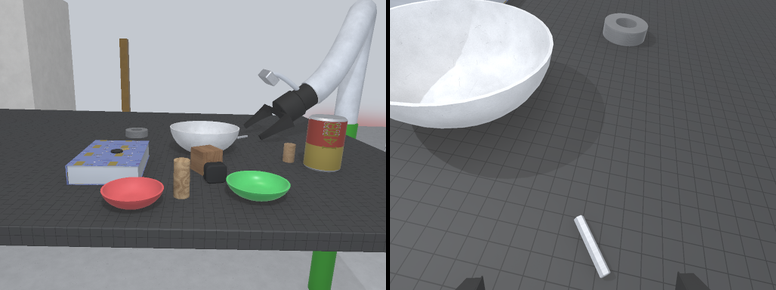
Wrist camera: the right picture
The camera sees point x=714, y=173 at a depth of 21.1 cm.
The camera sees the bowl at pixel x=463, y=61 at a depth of 26.7 cm.
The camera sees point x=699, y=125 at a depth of 24.9 cm.
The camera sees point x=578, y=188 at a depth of 18.9 cm.
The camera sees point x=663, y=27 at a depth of 39.3 cm.
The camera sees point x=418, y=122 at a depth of 16.5 cm.
